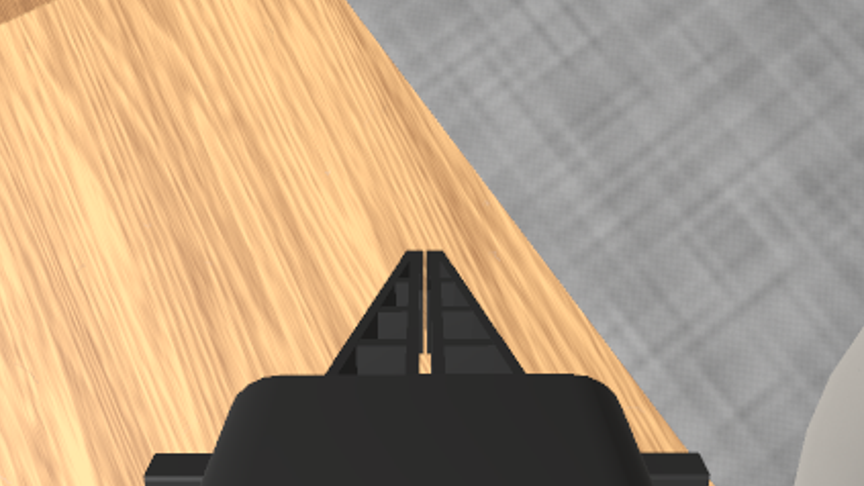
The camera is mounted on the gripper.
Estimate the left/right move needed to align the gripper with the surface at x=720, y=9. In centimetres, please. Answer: 9.9 to the right
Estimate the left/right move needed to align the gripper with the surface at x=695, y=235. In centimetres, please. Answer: 8.5 to the right
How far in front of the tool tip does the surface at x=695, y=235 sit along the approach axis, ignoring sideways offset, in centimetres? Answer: 3.7
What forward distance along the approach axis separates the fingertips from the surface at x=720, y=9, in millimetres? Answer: 78
